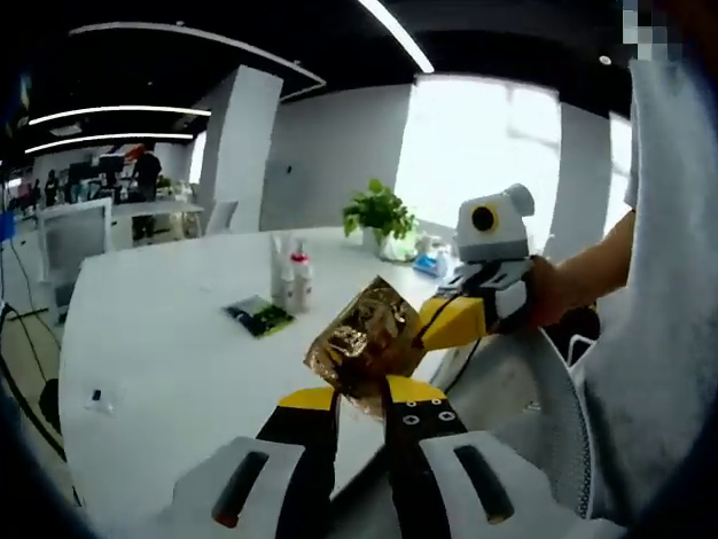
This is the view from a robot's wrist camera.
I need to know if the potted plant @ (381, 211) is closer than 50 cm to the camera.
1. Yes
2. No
2
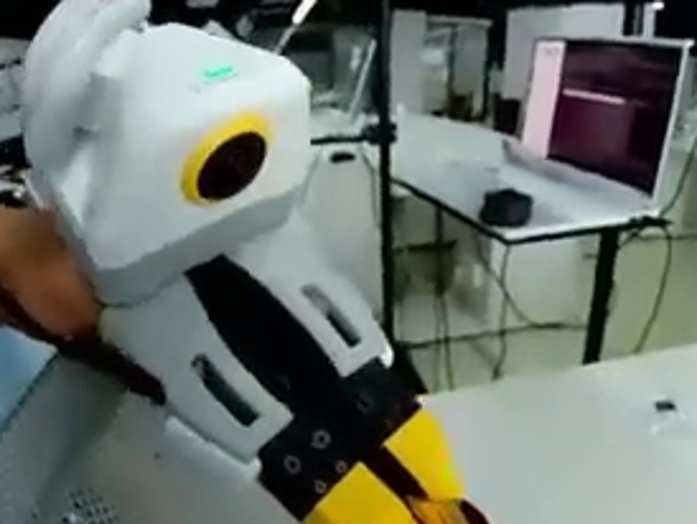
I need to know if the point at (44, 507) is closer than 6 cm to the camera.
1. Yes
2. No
2
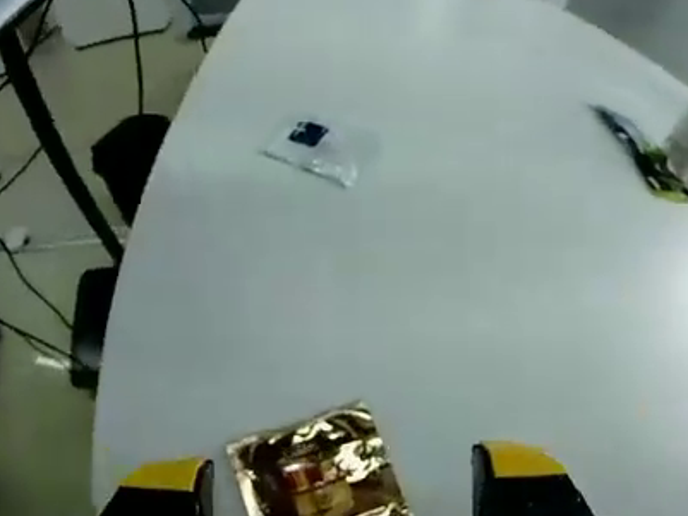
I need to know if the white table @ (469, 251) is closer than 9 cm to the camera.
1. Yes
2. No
2
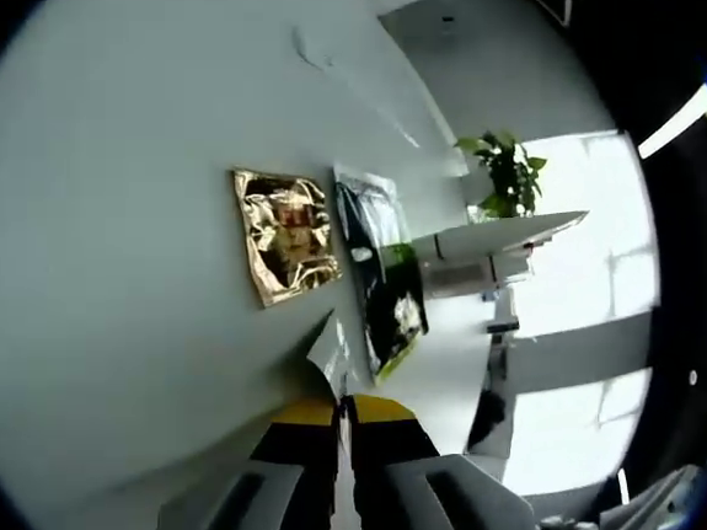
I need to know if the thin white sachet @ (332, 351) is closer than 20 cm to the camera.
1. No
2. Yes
2
